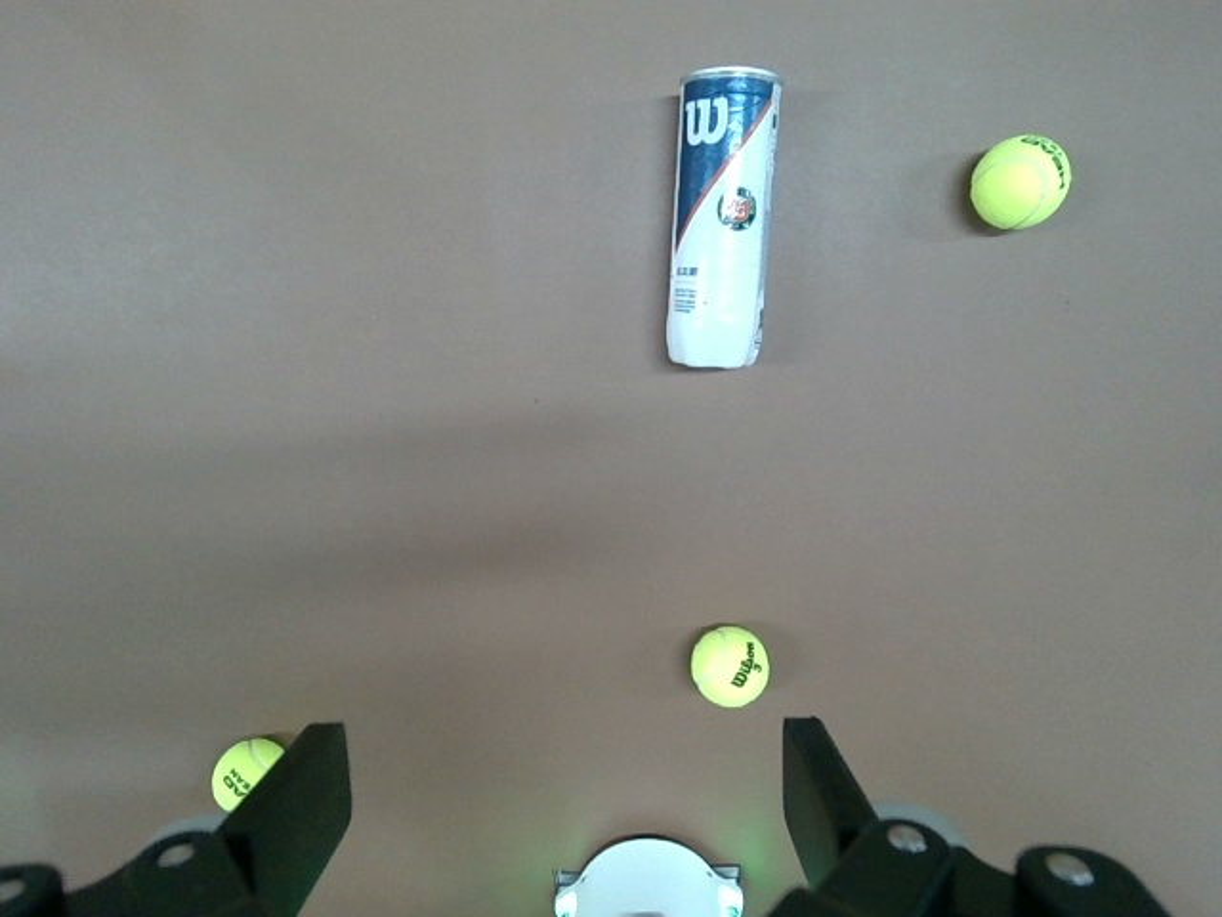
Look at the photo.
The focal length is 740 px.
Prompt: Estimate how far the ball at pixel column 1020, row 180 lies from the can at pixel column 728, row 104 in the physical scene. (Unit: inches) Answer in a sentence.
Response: A straight line from the can at pixel column 728, row 104 to the ball at pixel column 1020, row 180 would be 8.8 inches long.

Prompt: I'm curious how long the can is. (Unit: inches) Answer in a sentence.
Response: At its longest, the can measures roughly 8.3 inches.

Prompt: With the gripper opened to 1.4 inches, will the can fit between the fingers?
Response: no

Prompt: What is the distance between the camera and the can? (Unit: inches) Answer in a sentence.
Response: Measured from the camera, the can is 20.3 inches away.

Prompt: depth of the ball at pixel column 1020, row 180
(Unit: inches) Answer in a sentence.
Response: Relative to the camera, the ball at pixel column 1020, row 180 sits at a depth of 21.2 inches.

